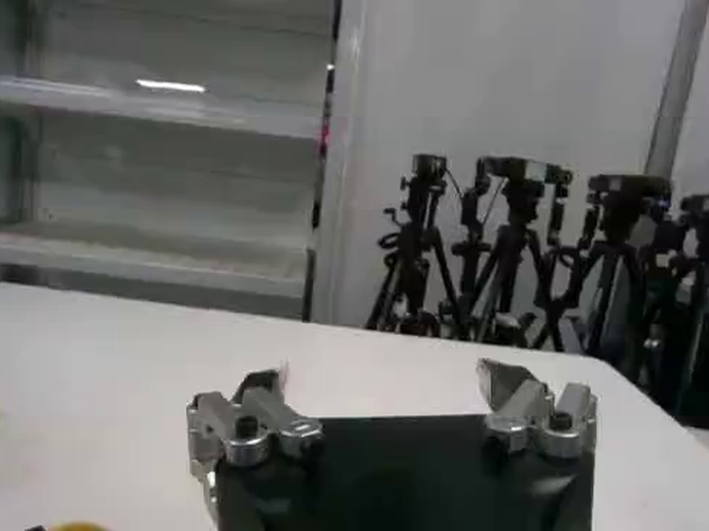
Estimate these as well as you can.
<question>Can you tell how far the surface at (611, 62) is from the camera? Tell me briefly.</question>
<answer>Depth: 1.49 meters.</answer>
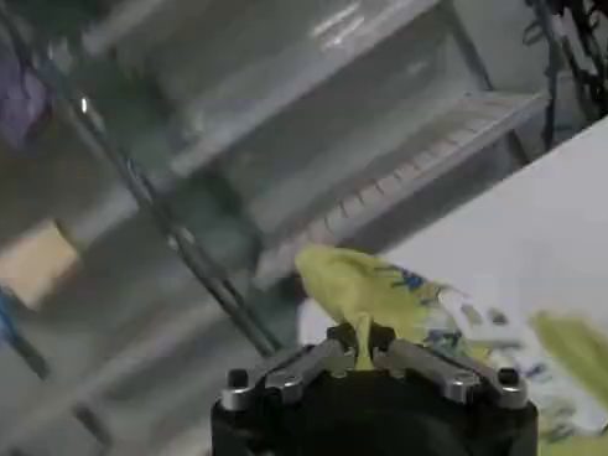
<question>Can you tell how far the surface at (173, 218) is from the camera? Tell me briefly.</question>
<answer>Depth: 0.97 meters.</answer>
